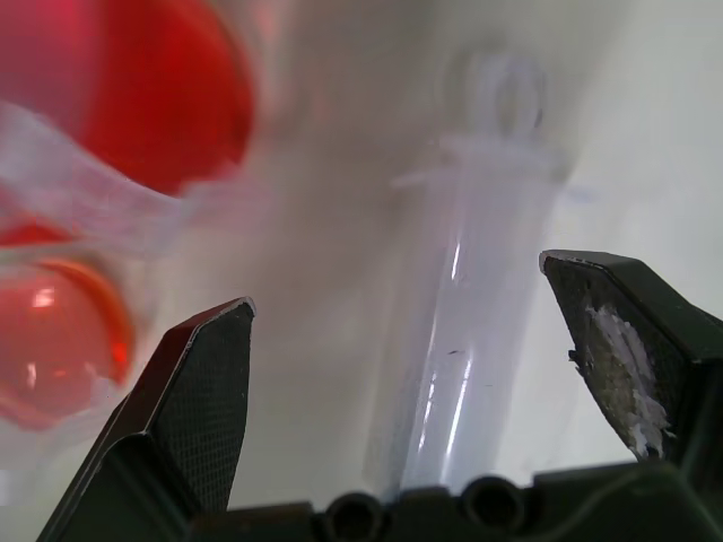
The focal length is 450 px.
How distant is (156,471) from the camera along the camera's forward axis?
6.0 cm

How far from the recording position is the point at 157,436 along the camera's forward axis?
0.060m

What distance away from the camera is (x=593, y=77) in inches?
4.87

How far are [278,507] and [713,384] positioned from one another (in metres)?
0.058

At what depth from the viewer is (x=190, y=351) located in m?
0.072

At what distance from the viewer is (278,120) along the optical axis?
0.135 metres

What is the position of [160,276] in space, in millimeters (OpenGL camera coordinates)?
(-62, -2, -141)

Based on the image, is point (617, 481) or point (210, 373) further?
point (210, 373)

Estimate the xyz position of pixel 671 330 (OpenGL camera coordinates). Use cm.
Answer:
(4.5, -0.8, -6.2)

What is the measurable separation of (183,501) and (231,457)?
0.054ft

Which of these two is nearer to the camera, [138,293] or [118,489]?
[118,489]

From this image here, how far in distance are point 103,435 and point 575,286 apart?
0.280 ft

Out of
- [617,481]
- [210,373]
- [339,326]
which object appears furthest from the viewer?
[339,326]

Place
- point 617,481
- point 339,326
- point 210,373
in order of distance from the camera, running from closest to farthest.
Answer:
point 617,481, point 210,373, point 339,326

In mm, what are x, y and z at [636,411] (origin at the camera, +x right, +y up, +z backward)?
(45, -23, -71)

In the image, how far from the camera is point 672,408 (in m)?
0.062

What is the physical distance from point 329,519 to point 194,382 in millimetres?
30

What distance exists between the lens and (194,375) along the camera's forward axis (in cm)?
7.2

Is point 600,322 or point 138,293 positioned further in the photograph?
point 138,293

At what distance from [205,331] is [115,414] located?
2.0cm

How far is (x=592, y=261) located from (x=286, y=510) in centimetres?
6.6

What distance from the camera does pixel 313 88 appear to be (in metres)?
0.134

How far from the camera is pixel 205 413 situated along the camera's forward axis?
7.3cm
